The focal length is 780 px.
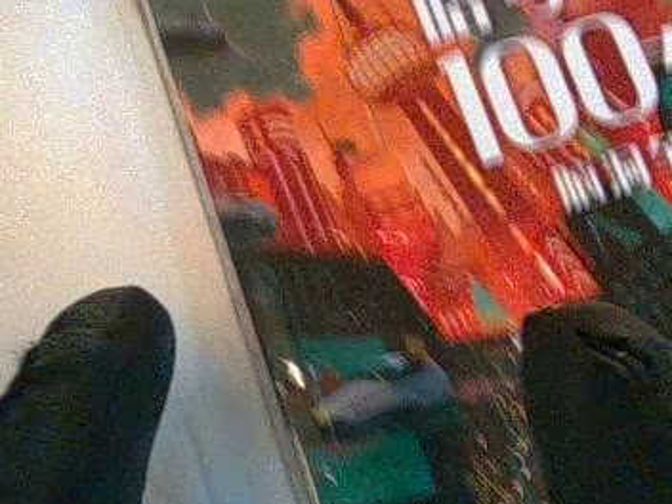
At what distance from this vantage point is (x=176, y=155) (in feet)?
0.504

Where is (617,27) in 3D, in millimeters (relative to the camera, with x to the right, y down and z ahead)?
(59, -47, 169)

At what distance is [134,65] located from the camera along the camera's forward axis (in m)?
0.158

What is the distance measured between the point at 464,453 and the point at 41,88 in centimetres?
10.8

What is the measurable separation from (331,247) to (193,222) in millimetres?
27

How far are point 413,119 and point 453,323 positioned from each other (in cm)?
4.2

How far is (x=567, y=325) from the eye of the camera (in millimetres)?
89

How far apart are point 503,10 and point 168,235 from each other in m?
0.084

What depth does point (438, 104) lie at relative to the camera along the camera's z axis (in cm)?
16.0

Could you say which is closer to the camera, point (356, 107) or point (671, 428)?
point (671, 428)

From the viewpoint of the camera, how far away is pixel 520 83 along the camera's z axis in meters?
0.164

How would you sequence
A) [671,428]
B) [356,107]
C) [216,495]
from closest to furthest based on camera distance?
[671,428]
[216,495]
[356,107]

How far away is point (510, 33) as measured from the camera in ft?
0.545

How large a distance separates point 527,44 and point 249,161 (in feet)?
0.207

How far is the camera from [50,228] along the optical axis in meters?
0.146

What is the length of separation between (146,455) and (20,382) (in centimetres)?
1.8

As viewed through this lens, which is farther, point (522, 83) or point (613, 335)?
point (522, 83)

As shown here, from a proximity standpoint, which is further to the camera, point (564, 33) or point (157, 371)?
point (564, 33)

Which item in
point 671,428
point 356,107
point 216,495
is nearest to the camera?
point 671,428

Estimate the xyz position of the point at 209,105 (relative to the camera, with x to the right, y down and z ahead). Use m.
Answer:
(-0.025, -0.029, 0.155)

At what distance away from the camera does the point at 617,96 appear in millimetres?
165

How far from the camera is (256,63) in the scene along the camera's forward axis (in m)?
0.158

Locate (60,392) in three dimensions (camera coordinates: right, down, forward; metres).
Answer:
(-0.026, 0.013, 0.073)
